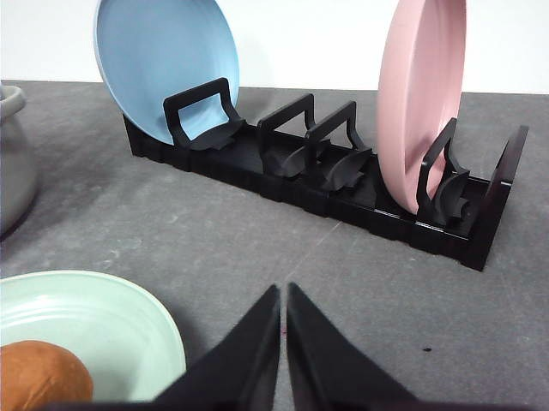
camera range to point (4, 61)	753 millimetres
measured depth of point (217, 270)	308 millimetres
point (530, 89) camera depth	659 millimetres
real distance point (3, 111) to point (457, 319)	347 millimetres
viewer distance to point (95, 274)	264 millimetres
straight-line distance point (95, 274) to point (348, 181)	245 millimetres
